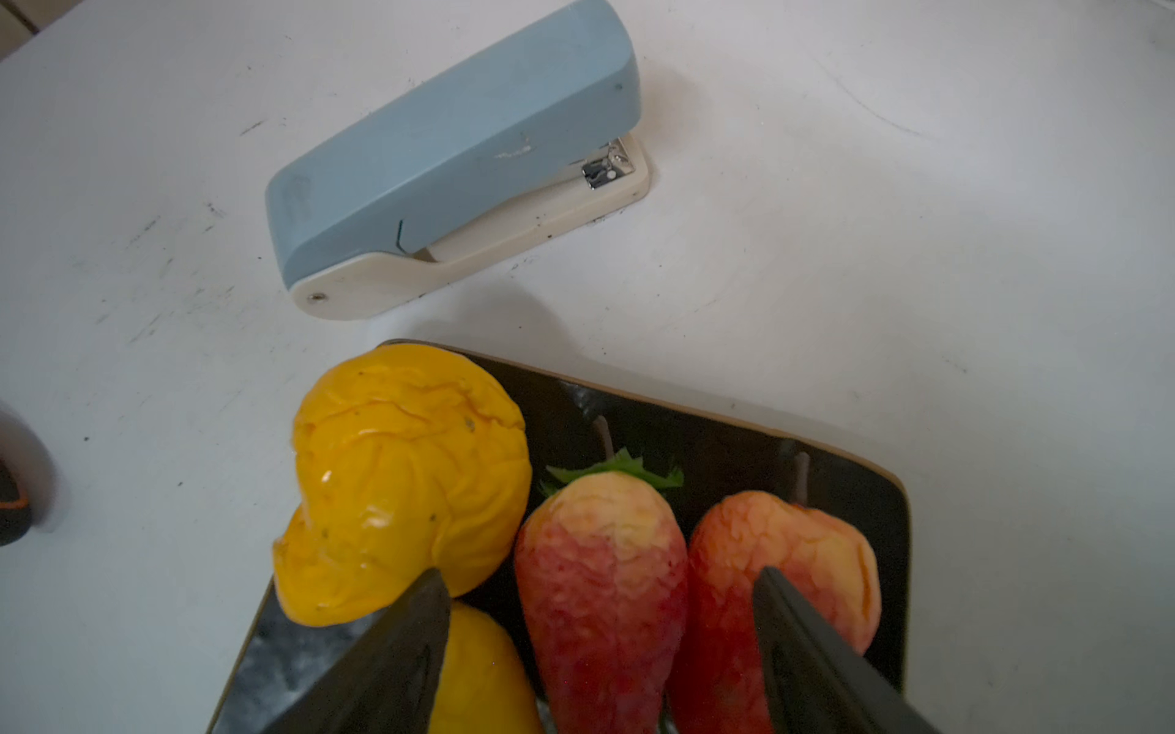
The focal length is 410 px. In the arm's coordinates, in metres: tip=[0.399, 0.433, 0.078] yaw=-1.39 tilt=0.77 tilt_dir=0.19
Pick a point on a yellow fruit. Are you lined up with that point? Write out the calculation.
Yellow fruit: pixel (408, 469)
Where the gripper would land, going straight down: (595, 589)
Gap right in the picture ≈ -0.046 m
Gap up in the picture ≈ 0.026 m
Picture right, in the arm's axes = (cos(yaw), sin(yaw)) = (cos(-1.39), sin(-1.39)) = (0.180, -0.984)
Picture up, in the arm's axes = (-sin(yaw), cos(yaw)) = (0.984, 0.180)
Move = gap right × picture right + gap up × picture up = -0.046 × (0.180, -0.984) + 0.026 × (0.984, 0.180) = (0.017, 0.050) m
Target = tip + move = (0.399, 0.433) + (0.017, 0.050) = (0.416, 0.483) m
Distance to move = √(0.017² + 0.050²) = 0.053 m
Lined up (within 0.02 m)? 0.053 ≥ 0.02, so no
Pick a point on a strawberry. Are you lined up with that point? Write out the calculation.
Strawberry: pixel (598, 521)
Where the gripper would land, going straight down: (595, 589)
Gap right in the picture ≈ 0.001 m
Gap up in the picture ≈ 0.014 m
Picture right, in the arm's axes = (cos(yaw), sin(yaw)) = (cos(-1.39), sin(-1.39)) = (0.180, -0.984)
Picture up, in the arm's axes = (-sin(yaw), cos(yaw)) = (0.984, 0.180)
Move = gap right × picture right + gap up × picture up = 0.001 × (0.180, -0.984) + 0.014 × (0.984, 0.180) = (0.014, 0.002) m
Target = tip + move = (0.399, 0.433) + (0.014, 0.002) = (0.413, 0.435) m
Distance to move = √(0.014² + 0.002²) = 0.014 m
Lined up (within 0.02 m)? 0.014 < 0.02, so yes
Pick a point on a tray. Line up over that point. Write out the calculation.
Tray: pixel (833, 463)
Where the gripper would land, going straight down: (595, 589)
Gap right in the picture ≈ 0.082 m
Gap up in the picture ≈ 0.030 m
Picture right, in the arm's axes = (cos(yaw), sin(yaw)) = (cos(-1.39), sin(-1.39)) = (0.180, -0.984)
Picture up, in the arm's axes = (-sin(yaw), cos(yaw)) = (0.984, 0.180)
Move = gap right × picture right + gap up × picture up = 0.082 × (0.180, -0.984) + 0.030 × (0.984, 0.180) = (0.044, -0.075) m
Target = tip + move = (0.399, 0.433) + (0.044, -0.075) = (0.443, 0.358) m
Distance to move = √(0.044² + (-0.075)²) = 0.087 m
Lined up before moving (within 0.02 m)? 0.087 ≥ 0.02, so no
